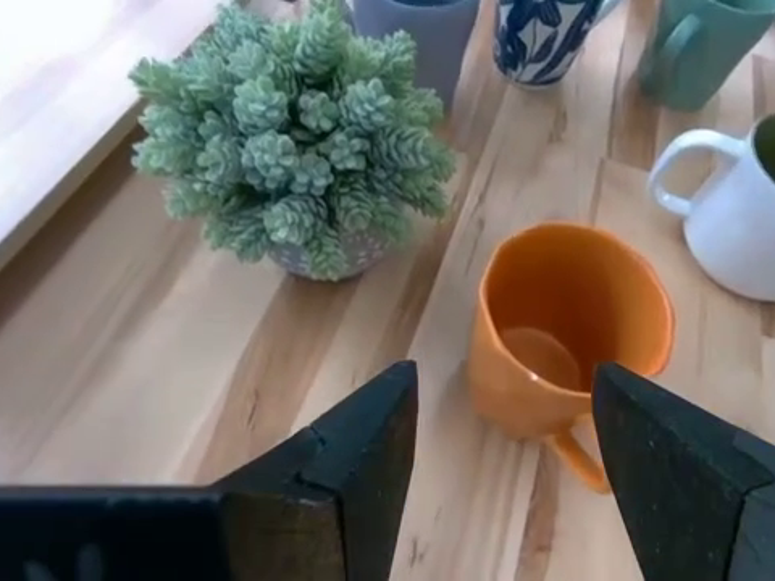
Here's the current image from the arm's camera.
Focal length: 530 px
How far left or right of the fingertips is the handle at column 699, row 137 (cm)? Close to 13.6 cm right.
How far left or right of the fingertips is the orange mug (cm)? Close to 5.1 cm right.
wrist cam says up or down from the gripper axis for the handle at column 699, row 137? That's a move up.
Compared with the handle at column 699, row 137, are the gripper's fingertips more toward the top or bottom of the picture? The gripper's fingertips are closer to the bottom edge than the handle at column 699, row 137.
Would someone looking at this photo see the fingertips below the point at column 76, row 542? No.
